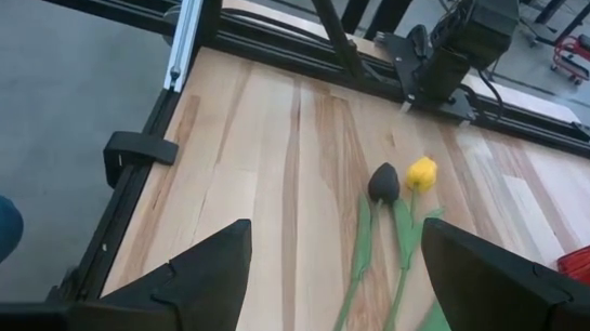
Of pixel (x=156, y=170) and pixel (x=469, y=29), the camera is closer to pixel (x=156, y=170).
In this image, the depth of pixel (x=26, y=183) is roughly 1.144 meters.
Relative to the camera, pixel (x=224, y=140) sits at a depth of 0.379 meters.
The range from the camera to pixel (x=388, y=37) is 0.639 meters.
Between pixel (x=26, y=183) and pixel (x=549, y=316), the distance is 1.418 meters.
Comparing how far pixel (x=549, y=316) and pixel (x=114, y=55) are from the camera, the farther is pixel (x=114, y=55).
